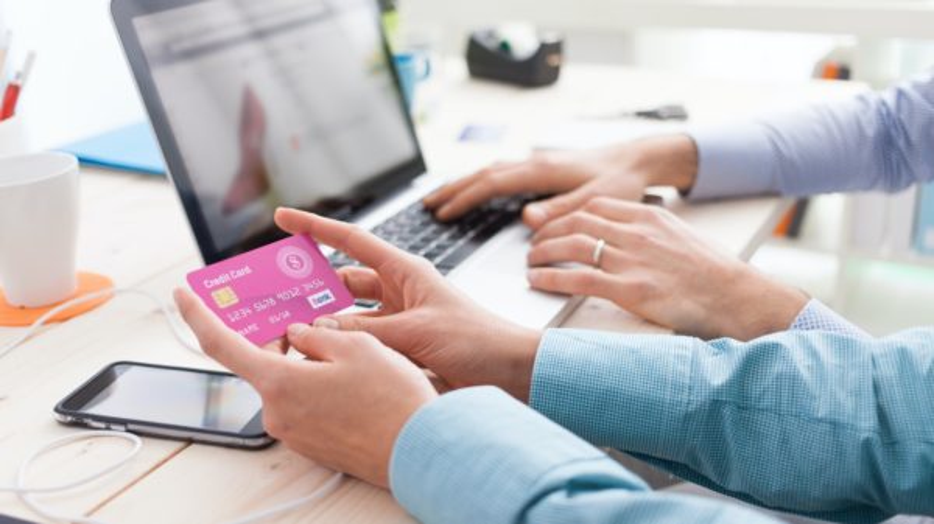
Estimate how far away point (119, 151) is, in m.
1.315
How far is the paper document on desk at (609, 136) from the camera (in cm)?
134.6
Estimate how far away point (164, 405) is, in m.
0.722
